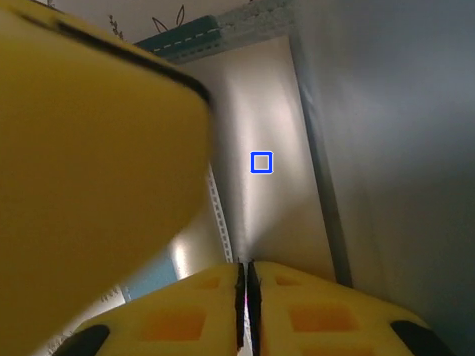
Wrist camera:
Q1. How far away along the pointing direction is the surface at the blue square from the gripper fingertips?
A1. 0.2 inches

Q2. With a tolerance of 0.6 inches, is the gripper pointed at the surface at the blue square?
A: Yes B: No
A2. B

